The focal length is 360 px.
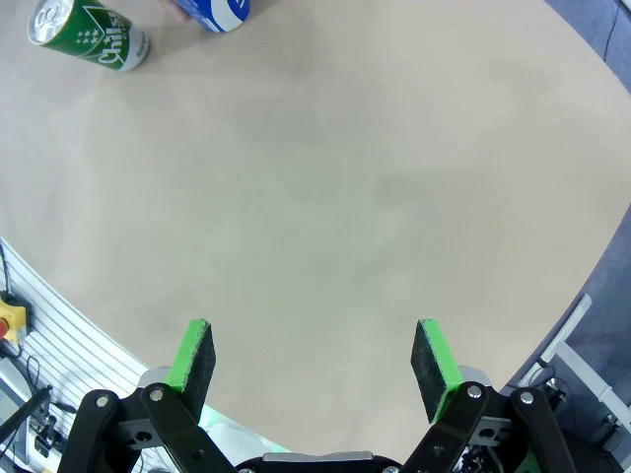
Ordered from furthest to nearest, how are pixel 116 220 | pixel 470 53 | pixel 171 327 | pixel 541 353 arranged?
pixel 541 353 → pixel 171 327 → pixel 116 220 → pixel 470 53

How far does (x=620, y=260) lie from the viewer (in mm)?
1087

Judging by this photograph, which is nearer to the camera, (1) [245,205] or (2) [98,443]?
(2) [98,443]

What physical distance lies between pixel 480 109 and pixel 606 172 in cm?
17.7

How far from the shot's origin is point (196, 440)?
7.3 cm

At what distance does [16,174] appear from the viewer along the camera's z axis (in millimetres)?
332

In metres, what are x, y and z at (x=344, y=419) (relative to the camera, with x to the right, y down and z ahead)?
(0.033, 0.204, 0.378)

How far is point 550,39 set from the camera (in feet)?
0.887

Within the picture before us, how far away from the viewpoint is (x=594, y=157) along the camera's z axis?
295mm

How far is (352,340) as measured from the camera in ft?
1.158

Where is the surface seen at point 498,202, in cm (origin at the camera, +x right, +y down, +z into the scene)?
(17.8, -4.0, 31.4)

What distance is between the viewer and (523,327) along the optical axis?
0.342 meters

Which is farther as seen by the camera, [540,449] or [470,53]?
[470,53]

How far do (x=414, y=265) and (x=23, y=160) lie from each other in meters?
0.478

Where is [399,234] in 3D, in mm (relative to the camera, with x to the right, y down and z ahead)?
(78, -9, 326)

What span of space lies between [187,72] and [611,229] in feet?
1.609

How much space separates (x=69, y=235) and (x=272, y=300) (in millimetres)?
252

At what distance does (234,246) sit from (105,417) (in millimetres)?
265

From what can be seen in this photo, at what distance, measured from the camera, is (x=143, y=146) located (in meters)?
0.318

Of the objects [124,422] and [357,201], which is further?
[357,201]

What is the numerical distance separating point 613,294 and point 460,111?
4.736 ft

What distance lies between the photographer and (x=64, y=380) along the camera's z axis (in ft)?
1.845

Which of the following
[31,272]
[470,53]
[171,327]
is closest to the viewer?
[470,53]
